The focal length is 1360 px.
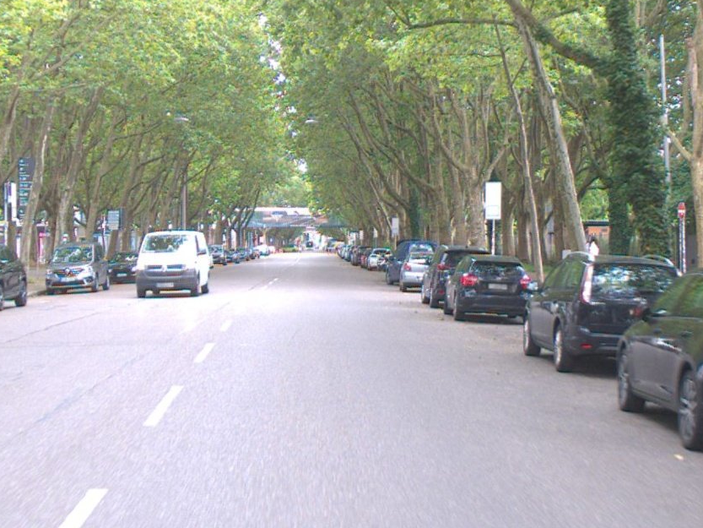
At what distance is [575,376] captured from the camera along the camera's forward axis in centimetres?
1697

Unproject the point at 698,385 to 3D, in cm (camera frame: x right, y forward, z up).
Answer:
(284, 1117, -95)

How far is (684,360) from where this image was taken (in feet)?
38.1

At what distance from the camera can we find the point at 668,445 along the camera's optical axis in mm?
11150

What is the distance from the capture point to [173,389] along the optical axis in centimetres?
1416

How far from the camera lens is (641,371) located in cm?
1331

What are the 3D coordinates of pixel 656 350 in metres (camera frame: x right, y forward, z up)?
(2.83, 12.70, -0.76)

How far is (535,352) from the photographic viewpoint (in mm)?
20514

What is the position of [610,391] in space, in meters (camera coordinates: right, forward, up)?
(2.91, 15.32, -1.36)

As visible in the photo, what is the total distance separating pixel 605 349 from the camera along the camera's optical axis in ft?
57.3

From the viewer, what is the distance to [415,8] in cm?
3768

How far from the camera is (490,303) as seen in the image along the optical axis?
1173 inches

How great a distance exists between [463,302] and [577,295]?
12.5m
